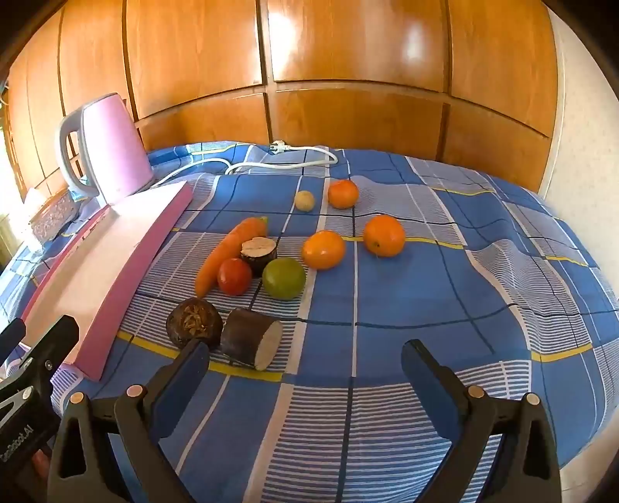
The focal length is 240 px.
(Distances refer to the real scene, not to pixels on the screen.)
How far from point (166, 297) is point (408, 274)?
221mm

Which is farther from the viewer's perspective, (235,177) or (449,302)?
(235,177)

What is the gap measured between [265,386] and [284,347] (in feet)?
0.10

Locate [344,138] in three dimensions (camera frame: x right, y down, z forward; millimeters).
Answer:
(90, -289, 459)

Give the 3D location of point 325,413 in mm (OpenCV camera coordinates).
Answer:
(13, 82, 119)

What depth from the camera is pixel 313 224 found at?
0.882 ft

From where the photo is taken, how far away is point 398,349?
0.15 metres

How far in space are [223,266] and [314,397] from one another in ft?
0.40

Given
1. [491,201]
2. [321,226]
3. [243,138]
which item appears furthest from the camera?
[243,138]

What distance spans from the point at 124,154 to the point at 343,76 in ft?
1.51

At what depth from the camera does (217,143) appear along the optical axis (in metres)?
0.48

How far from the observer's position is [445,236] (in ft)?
0.80

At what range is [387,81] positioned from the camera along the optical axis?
1.155 ft

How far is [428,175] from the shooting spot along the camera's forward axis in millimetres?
372

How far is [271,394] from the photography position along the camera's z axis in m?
0.13

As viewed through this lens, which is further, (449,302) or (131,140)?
(131,140)

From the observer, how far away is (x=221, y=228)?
27.1cm

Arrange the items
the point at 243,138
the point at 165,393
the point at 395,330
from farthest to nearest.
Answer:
the point at 243,138
the point at 395,330
the point at 165,393

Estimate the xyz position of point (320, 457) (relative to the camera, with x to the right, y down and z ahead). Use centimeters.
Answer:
(0.9, 10.0, 9.8)

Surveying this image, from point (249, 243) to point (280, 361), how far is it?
10.8cm

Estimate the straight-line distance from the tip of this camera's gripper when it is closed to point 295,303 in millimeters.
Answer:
55

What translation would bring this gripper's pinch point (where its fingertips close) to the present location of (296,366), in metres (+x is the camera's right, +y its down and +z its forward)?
(-0.006, 0.025, 0.014)

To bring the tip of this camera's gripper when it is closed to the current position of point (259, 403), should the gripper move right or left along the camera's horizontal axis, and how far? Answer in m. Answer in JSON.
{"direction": "left", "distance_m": 0.028}

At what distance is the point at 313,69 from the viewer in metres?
0.36

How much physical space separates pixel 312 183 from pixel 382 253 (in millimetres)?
177

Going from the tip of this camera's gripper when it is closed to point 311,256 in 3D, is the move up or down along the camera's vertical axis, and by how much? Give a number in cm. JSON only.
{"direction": "up", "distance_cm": 4.8}

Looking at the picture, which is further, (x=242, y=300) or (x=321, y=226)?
(x=321, y=226)
